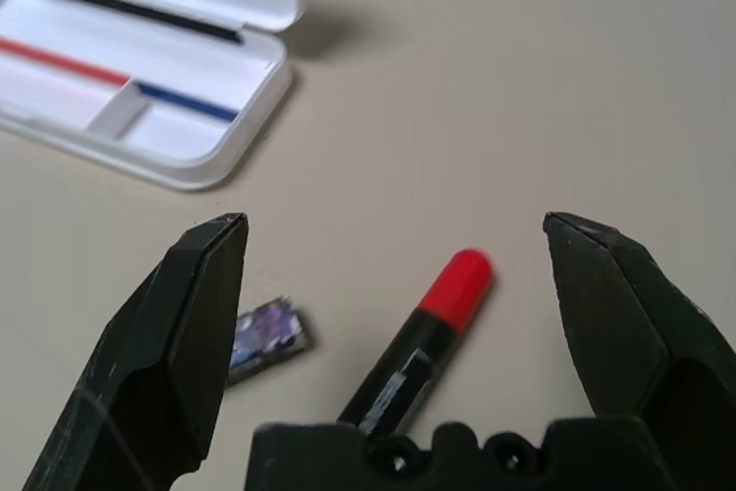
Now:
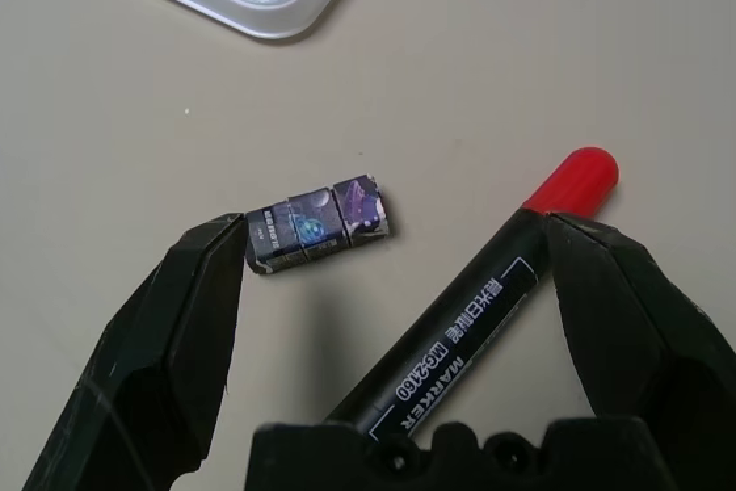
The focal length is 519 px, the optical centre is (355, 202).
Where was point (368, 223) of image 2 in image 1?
[285, 340]
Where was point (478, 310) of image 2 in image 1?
[386, 402]
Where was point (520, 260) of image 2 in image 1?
[417, 353]
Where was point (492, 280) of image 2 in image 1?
[397, 372]
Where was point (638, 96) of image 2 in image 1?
[503, 201]
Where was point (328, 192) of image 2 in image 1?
[250, 316]
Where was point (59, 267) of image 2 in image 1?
[2, 420]
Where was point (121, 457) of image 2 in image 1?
on the gripper
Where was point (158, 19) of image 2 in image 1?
[94, 182]
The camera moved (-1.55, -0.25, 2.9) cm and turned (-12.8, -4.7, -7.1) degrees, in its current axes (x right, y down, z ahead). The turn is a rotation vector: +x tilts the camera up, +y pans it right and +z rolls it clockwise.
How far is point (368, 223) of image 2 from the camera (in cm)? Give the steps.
In image 1: (285, 340)
Lens distortion: small
With the camera's turn undone = (285, 340) rotated by (12.8, 4.7, 7.1) degrees = (321, 214)
Disparity in x = 321 - 368 = -47 px
Pixels from centre = 321 - 355 = -34 px
Depth = (focal length * move right - pixels from centre * move ahead) / disparity = (519 * (-1.55) - (-34) * 2.9) / (-47) = (-804.45 - (-98.6)) / (-47) = -705.85 / (-47) = 15.0 cm
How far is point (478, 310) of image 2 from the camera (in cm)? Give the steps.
In image 1: (386, 402)
Lens distortion: small
With the camera's turn undone = (386, 402) rotated by (12.8, 4.7, 7.1) degrees = (409, 283)
Disparity in x = 409 - 478 = -69 px
Pixels from centre = 409 - 355 = 54 px
Depth = (focal length * move right - pixels from centre * move ahead) / disparity = (519 * (-1.55) - 54 * 2.9) / (-69) = (-804.45 - 156.6) / (-69) = -961.05 / (-69) = 13.9 cm
